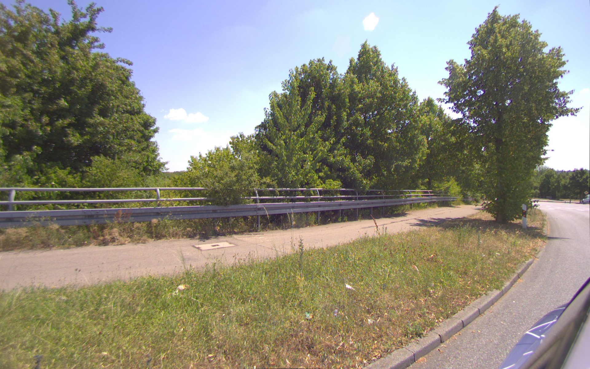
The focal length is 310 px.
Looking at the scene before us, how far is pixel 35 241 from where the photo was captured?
5.62 meters

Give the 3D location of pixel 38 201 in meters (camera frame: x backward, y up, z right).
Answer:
(-7.35, -0.48, -6.08)

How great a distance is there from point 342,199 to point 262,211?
3989 mm

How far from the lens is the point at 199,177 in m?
9.34

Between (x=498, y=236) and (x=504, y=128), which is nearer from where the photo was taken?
(x=498, y=236)

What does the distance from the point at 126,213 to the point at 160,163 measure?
686 cm

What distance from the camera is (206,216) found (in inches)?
300

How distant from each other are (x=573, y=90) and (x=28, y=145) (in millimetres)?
17297

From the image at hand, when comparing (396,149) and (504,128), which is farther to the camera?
(396,149)

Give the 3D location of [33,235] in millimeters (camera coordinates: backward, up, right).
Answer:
(-5694, -973, -4798)

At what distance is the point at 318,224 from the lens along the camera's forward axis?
34.2 ft

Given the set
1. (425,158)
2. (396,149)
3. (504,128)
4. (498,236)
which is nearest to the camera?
(498,236)

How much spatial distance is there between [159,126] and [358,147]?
9135 millimetres

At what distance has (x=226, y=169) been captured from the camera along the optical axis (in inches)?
315

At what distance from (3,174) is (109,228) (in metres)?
3.02

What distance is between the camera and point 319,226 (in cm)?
949

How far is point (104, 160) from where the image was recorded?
8.44 meters

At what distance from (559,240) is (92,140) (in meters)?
13.6

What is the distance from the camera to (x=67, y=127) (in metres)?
8.76

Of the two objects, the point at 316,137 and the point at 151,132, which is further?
the point at 151,132

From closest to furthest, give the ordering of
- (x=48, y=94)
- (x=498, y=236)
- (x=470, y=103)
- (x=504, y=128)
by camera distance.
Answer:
1. (x=498, y=236)
2. (x=48, y=94)
3. (x=504, y=128)
4. (x=470, y=103)

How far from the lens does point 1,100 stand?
697 centimetres

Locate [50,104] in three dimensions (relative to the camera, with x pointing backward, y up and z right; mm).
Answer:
(-8332, 2005, -6574)
